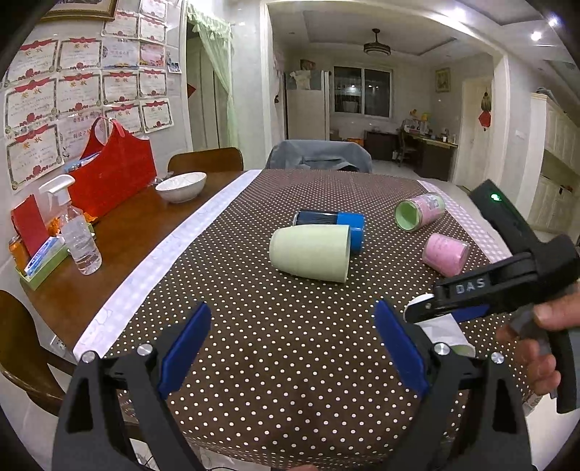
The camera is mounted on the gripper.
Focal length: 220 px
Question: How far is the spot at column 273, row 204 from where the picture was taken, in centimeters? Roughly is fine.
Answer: It's about 54cm away.

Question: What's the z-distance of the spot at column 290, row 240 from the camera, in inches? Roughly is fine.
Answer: About 11in.

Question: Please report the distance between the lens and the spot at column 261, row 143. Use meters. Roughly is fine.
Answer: It's roughly 2.28m from the lens.

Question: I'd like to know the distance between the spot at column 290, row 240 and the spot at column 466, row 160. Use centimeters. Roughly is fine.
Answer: About 434cm apart.

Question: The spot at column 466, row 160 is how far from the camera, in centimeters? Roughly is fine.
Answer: Its depth is about 289cm.

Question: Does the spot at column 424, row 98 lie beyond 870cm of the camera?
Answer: no

